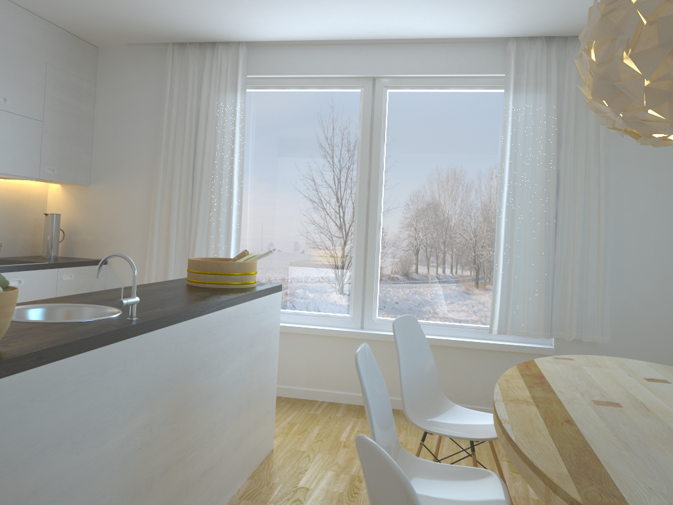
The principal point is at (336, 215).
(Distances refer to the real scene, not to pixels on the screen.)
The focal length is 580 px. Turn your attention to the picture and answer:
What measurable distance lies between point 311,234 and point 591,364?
2.38m

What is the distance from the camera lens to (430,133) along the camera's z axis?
437 centimetres

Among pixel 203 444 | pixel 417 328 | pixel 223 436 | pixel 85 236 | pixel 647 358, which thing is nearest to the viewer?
pixel 203 444

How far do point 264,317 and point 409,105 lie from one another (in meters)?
2.12

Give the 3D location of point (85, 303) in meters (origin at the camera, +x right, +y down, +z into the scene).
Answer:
(-0.96, 0.34, 2.23)

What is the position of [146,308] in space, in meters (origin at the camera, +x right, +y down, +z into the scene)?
(-0.71, 0.35, 2.17)

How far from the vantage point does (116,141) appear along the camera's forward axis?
4.78m

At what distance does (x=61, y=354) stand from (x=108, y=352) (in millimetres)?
211

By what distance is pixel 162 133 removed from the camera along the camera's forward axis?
15.2 ft

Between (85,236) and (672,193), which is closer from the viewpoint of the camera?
(672,193)

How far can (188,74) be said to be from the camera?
15.1ft

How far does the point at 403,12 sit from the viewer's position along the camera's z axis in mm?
3741

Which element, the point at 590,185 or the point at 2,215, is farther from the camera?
the point at 2,215

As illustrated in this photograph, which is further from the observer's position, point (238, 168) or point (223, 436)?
point (238, 168)

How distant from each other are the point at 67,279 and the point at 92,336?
2981mm

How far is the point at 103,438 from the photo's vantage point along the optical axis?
5.53ft

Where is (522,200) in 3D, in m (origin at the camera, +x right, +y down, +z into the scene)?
(1.29, -0.10, 4.04)

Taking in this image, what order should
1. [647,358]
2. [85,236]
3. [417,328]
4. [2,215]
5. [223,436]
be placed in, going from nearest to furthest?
1. [223,436]
2. [417,328]
3. [647,358]
4. [2,215]
5. [85,236]

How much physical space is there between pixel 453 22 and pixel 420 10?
0.30 m

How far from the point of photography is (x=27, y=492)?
1.39 metres

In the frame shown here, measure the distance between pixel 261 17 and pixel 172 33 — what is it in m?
0.85

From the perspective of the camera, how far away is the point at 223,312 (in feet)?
8.33

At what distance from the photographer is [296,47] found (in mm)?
4507
